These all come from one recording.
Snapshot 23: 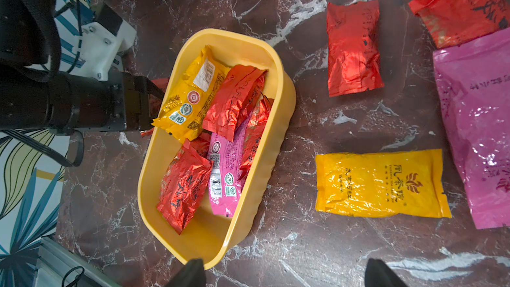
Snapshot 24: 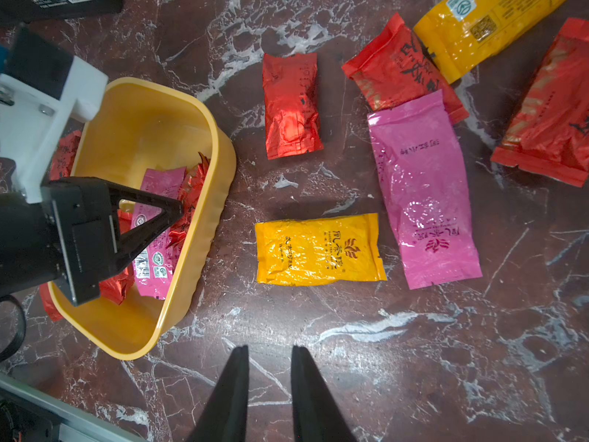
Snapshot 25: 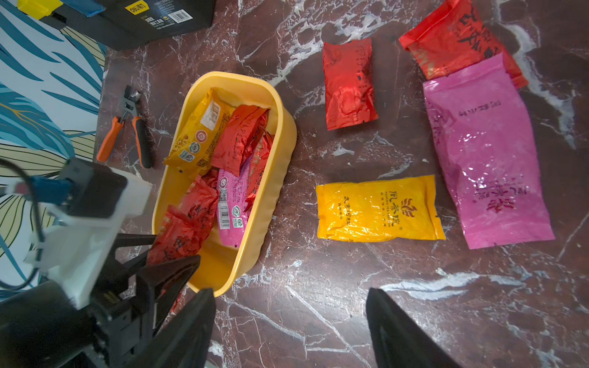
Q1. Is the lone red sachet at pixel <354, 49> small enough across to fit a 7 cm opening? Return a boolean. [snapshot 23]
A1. True

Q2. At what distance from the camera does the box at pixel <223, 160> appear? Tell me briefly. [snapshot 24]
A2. 23.1 cm or so.

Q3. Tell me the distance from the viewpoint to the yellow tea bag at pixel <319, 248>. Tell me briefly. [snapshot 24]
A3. Around 21.4 cm.

